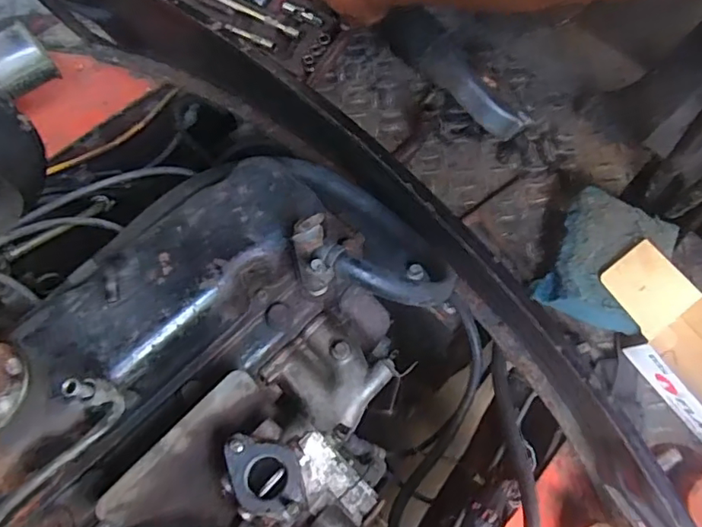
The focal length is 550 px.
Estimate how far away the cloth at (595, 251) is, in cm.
55.0
